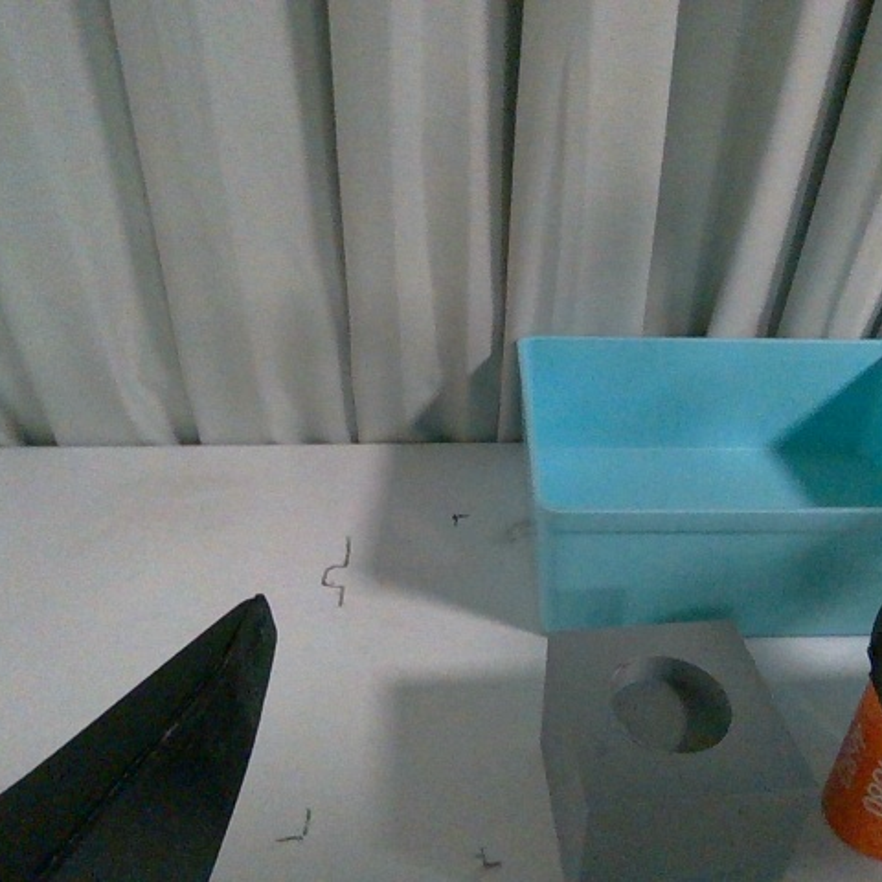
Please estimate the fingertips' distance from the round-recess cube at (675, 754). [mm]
216 mm away.
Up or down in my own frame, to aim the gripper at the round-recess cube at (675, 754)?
Move down.
